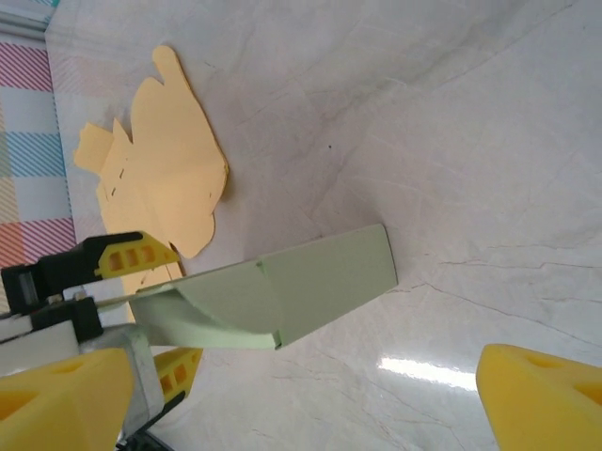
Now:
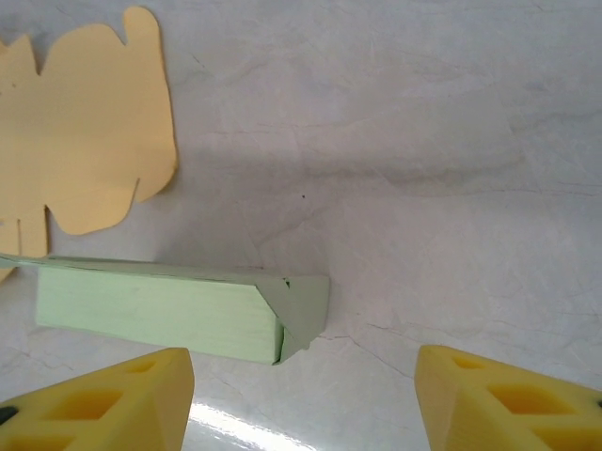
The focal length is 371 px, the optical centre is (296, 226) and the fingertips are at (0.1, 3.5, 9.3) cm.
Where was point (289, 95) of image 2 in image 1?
[281, 47]
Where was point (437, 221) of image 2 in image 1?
[483, 102]
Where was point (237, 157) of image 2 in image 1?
[265, 136]
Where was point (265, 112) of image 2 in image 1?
[270, 78]
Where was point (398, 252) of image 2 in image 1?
[447, 164]
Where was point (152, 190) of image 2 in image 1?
[217, 198]
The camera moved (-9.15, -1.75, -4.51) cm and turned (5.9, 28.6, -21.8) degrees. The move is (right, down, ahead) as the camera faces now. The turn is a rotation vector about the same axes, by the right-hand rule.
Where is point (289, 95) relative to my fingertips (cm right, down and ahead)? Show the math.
In image 1: (281, 47)
Lens distortion: small
With the camera's turn undone = (281, 47) rotated by (-5.9, -28.6, 21.8) degrees = (156, 47)
Disparity in x = 156 - 289 = -133 px
Pixels from centre = 156 - 296 = -140 px
Depth = (focal length × move right - pixels from centre × move ahead) / disparity = (371 × (-9.15) - (-140) × (-4.51)) / (-133) = (-3394.65 - 631.4) / (-133) = -4026.05 / (-133) = 30.3 cm
Right of the camera = (x - centre x) × depth / focal length = (289 - 296) × 30.3 / 371 = -0.6 cm
Down from the camera = (y - centre y) × depth / focal length = (95 - 226) × 30.3 / 371 = -10.7 cm
From the fingertips = (right, down, depth) - fingertips = (-0.6, -10.7, 30.3) - (0.1, 3.5, 9.3) = (-0.7, -14.2, 21.0) cm
If I closed now, would that point be between the fingertips? no
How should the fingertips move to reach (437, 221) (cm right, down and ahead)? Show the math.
In image 1: (483, 102)
Lens distortion: small
With the camera's turn undone = (483, 102) rotated by (-5.9, -28.6, 21.8) degrees = (307, 190)
Disparity in x = 307 - 437 = -130 px
Pixels from centre = 307 - 296 = 11 px
Depth = (focal length × move right - pixels from centre × move ahead) / disparity = (371 × (-9.15) - 11 × (-4.51)) / (-130) = (-3394.65 - (-49.61)) / (-130) = -3345.04 / (-130) = 25.7 cm
Right of the camera = (x - centre x) × depth / focal length = (437 - 296) × 25.7 / 371 = 9.8 cm
Down from the camera = (y - centre y) × depth / focal length = (221 - 226) × 25.7 / 371 = -0.3 cm
From the fingertips = (right, down, depth) - fingertips = (9.8, -0.3, 25.7) - (0.1, 3.5, 9.3) = (9.7, -3.8, 16.4) cm
If I closed now, would that point be between the fingertips? no
